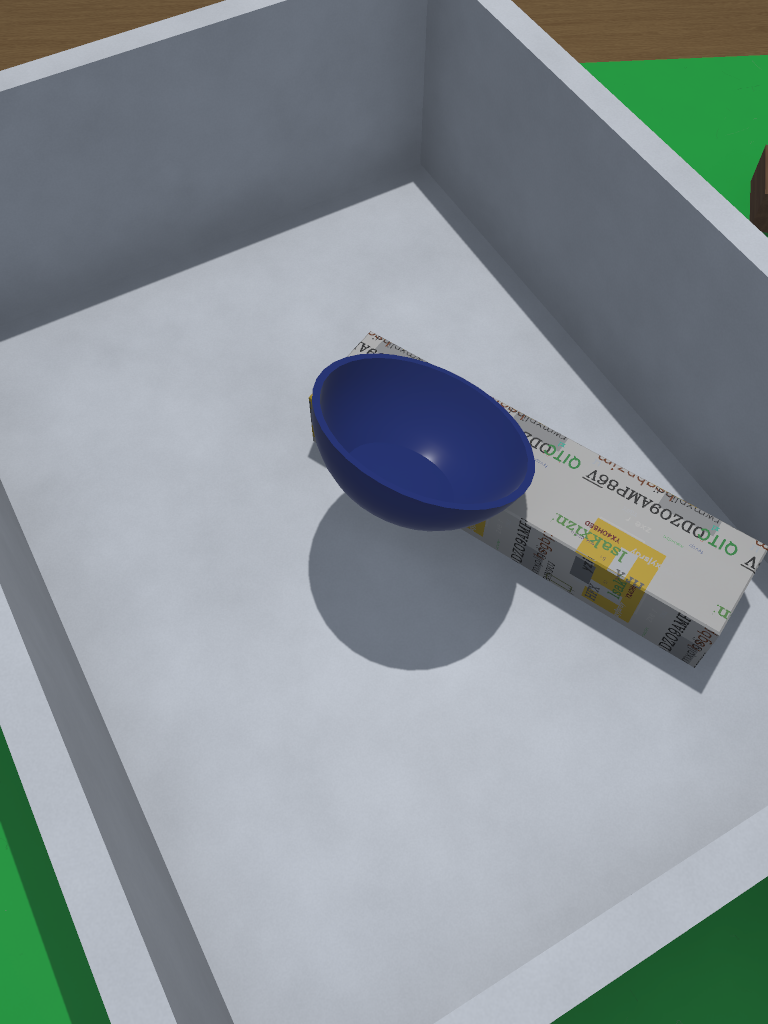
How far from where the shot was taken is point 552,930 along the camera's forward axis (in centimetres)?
33.6

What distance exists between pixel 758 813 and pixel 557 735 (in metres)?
0.13

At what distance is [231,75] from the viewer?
1.431ft

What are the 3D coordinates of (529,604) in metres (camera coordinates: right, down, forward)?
(0.061, 0.039, 0.400)

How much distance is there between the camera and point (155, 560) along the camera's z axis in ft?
1.35

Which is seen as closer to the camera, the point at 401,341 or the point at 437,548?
the point at 437,548

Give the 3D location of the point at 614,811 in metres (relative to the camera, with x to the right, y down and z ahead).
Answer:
(0.086, 0.112, 0.357)

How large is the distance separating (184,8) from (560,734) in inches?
70.37

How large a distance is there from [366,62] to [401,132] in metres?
0.05

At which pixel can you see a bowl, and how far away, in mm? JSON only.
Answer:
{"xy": [418, 442], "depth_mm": 396}

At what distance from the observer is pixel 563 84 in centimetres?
39.3

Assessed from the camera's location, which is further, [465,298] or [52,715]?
[465,298]

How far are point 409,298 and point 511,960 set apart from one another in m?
0.31

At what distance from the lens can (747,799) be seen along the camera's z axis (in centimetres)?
35.9

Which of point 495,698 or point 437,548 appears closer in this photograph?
point 495,698

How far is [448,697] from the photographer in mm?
379

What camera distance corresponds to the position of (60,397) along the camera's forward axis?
45.5cm

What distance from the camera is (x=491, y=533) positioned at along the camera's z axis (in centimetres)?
40.4
